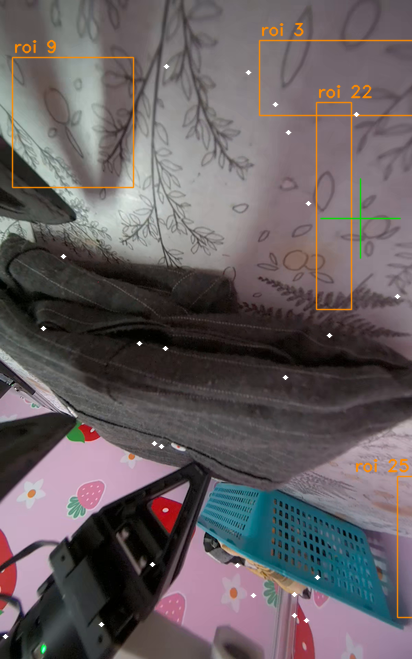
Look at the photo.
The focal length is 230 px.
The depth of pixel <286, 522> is 0.395 m.
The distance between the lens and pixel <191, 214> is 0.088 m.
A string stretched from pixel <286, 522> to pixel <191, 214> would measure 0.515 m.
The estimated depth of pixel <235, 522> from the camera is 0.429 m.
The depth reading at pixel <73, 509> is 0.605 m.
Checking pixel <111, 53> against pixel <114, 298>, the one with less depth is pixel <111, 53>.
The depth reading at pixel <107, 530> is 0.164 m.
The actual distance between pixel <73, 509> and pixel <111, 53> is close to 0.835 m.
